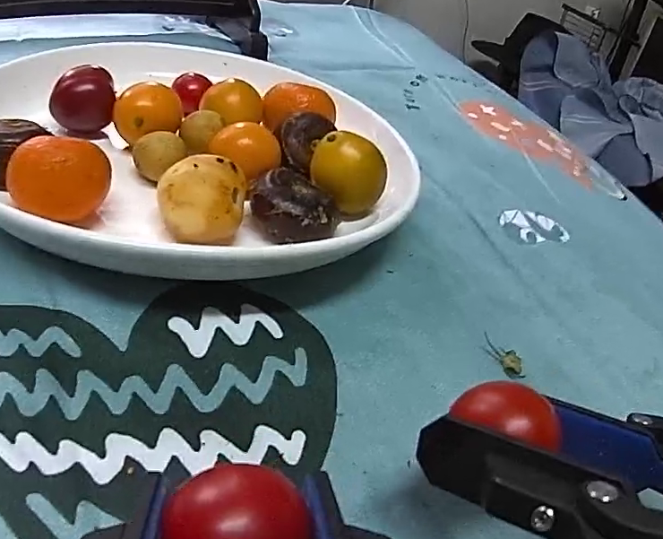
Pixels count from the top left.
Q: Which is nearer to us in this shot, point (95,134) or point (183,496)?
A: point (183,496)
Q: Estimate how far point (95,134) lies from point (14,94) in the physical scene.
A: about 0.06 m
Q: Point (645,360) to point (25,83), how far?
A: about 0.39 m
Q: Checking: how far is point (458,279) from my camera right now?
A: about 0.27 m
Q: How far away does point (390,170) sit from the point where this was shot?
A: about 0.30 m
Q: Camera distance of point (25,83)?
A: about 0.29 m
